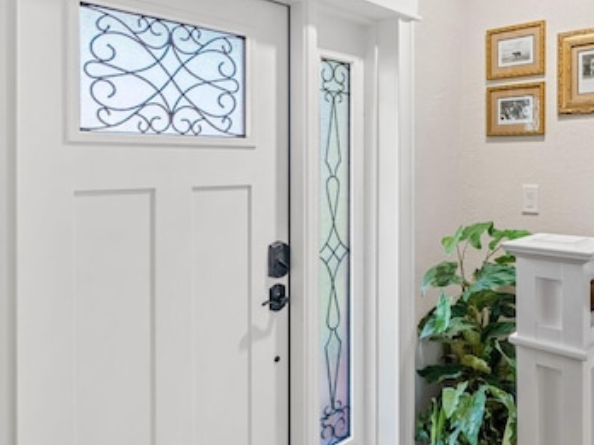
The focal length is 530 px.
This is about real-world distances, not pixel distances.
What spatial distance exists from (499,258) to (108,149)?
1.53 metres

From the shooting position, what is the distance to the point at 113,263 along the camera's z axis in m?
1.59

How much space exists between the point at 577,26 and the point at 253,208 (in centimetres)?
152

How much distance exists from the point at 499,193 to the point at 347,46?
3.18 ft

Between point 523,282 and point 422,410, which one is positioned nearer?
point 523,282

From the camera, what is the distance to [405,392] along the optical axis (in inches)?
86.1

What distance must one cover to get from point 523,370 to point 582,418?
0.16 meters

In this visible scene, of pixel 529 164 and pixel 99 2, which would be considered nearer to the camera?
pixel 99 2

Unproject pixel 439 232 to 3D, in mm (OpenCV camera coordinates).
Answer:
(650, 46, 2340)

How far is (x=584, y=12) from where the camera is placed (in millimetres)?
1962

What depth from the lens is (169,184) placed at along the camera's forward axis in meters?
1.66

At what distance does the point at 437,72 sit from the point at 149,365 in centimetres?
161

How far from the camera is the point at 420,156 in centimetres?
222

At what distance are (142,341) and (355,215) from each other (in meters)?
0.92

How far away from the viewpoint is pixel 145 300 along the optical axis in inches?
65.6

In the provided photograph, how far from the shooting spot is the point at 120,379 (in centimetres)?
165

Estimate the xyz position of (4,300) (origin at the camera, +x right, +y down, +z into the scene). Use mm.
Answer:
(-606, 157, 1255)

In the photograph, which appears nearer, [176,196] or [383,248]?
[176,196]

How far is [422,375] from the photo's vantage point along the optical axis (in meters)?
2.22

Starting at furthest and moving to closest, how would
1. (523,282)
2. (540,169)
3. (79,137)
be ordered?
(540,169), (79,137), (523,282)

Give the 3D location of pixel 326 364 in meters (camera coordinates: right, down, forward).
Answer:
(0.13, 0.55, 2.15)

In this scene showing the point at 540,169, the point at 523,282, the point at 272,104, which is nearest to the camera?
the point at 523,282

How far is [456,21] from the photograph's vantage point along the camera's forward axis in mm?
2331
